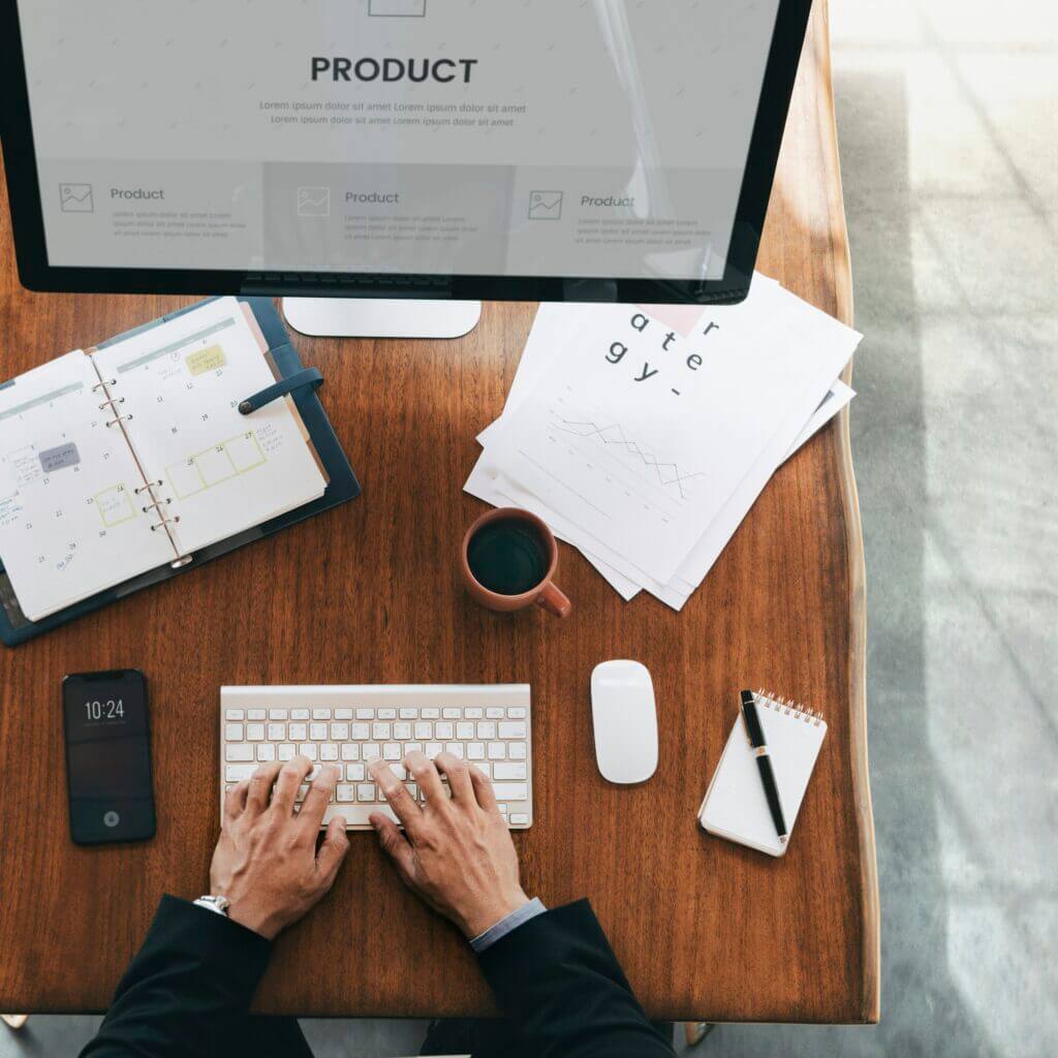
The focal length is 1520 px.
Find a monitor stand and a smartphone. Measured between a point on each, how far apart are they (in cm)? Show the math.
Monitor stand: pixel (380, 316), depth ≈ 146.2 cm
Smartphone: pixel (106, 757), depth ≈ 133.0 cm
Offset in the image plane ≈ 46.2 cm
Depth offset = 146.2 - 133.0 = 13.2 cm
Straight-line distance = √(offset in the image plane² + depth offset²) = √(46.2² + 13.2²) = 48.0 cm
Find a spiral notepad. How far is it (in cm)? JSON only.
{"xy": [743, 776], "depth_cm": 135.2}
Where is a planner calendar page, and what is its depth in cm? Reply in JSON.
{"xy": [211, 425], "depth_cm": 140.3}
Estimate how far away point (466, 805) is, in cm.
132.7
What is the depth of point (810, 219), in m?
1.50
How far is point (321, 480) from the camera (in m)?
1.40
